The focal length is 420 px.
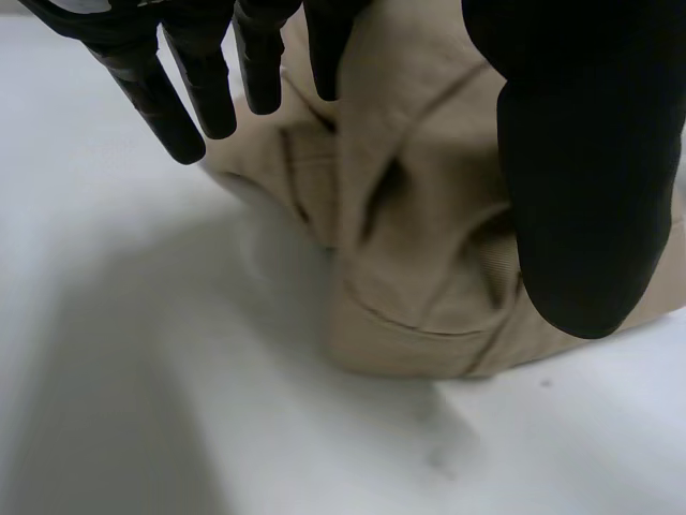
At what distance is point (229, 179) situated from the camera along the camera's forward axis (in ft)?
1.21

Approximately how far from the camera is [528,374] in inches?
11.73

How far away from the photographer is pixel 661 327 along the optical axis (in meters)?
0.33

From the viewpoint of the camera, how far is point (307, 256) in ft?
1.10

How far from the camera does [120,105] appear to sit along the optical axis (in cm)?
40.7

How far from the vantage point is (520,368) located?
299mm

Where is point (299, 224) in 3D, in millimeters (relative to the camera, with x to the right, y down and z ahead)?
(-36, -30, 346)

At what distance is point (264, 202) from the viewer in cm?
36.0

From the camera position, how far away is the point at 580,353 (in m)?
0.31

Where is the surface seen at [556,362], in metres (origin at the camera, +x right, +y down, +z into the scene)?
(0.155, 0.074, 0.306)

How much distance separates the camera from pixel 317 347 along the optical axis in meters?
0.29
